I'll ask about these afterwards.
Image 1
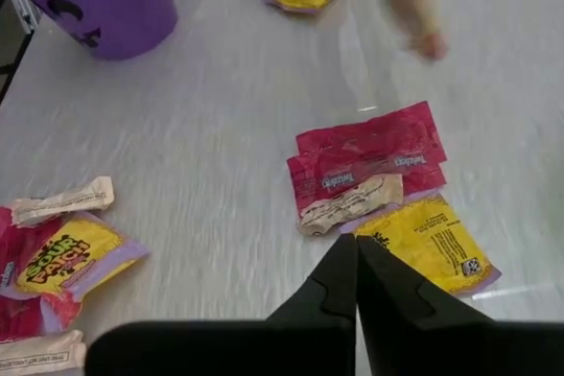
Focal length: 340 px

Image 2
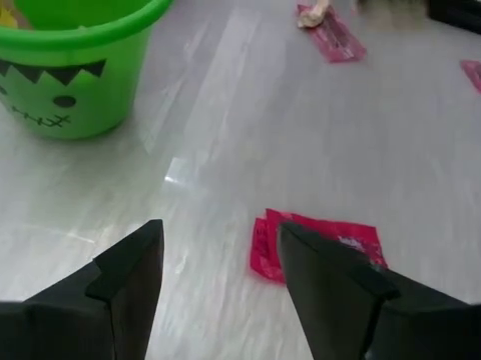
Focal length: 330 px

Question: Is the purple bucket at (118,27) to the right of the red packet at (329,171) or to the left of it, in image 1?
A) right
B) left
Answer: B

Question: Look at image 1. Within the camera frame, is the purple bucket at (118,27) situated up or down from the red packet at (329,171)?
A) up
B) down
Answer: A

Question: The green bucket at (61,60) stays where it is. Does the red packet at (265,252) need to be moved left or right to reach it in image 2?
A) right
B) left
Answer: B

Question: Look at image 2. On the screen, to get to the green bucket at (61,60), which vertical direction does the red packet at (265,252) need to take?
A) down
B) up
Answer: B

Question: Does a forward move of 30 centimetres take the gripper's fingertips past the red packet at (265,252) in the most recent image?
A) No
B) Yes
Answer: B

